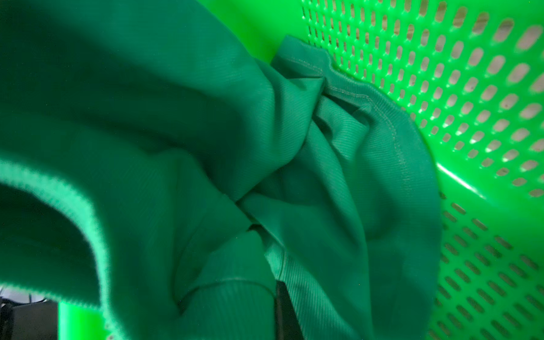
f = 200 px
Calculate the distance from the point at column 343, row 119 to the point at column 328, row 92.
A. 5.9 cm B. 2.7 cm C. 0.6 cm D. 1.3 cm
B.
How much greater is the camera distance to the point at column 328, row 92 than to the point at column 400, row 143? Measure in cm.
2.3 cm
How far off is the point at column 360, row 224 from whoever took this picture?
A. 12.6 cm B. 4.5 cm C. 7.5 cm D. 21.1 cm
A.
